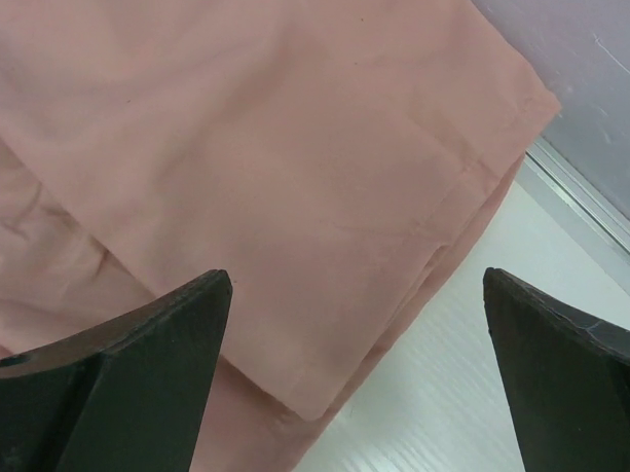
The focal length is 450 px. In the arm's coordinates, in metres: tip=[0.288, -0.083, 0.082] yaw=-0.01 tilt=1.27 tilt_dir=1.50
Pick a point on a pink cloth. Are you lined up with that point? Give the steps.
Pink cloth: at (265, 128)
Where the gripper would land if lowered straight down: (331, 309)
Gap right in the picture ≈ -0.036 m
Gap up in the picture ≈ 0.092 m
Picture right, in the arm's axes = (cos(yaw), sin(yaw)) = (cos(-0.01), sin(-0.01)) = (1.000, -0.010)
Picture up, in the arm's axes = (-sin(yaw), cos(yaw)) = (0.010, 1.000)
Move = gap right × picture right + gap up × picture up = -0.036 × (1.000, -0.010) + 0.092 × (0.010, 1.000) = (-0.035, 0.092) m
Target = tip + move = (0.288, -0.083) + (-0.035, 0.092) = (0.253, 0.009) m
Distance to move = √((-0.035)² + 0.092²) = 0.098 m
Lined up (within 0.02 m)? 0.098 ≥ 0.02, so no
